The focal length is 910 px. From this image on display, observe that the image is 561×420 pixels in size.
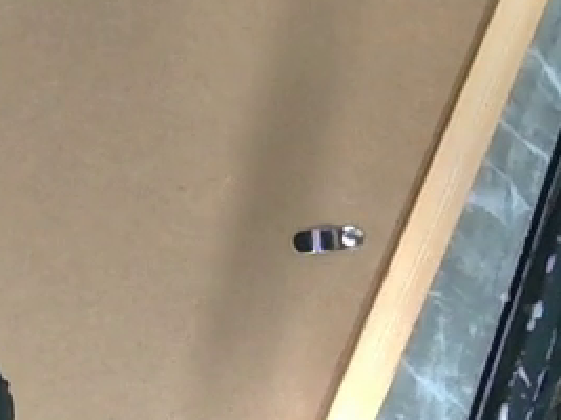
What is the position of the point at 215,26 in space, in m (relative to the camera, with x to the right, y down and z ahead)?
(-0.022, -0.062, 0.318)

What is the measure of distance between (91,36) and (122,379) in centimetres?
11.7

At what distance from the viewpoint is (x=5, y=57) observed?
0.318 metres

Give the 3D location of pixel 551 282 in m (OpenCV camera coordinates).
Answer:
(0.093, 0.025, 0.306)

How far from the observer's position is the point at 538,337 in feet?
0.999

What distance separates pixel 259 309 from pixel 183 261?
0.030 m

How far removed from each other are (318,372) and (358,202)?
59mm

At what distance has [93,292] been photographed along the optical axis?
0.308 metres

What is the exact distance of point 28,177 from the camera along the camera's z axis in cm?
31.3

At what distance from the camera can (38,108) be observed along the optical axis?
31.5 cm

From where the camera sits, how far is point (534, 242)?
1.010ft

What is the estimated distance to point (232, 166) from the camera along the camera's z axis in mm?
312

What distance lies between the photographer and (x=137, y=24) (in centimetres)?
31.8

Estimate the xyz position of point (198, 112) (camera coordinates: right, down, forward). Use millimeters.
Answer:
(-28, -33, 314)

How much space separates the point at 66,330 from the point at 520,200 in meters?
0.161

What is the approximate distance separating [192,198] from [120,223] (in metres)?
0.026

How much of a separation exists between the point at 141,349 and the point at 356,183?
0.092 metres

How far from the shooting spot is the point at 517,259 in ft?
1.010
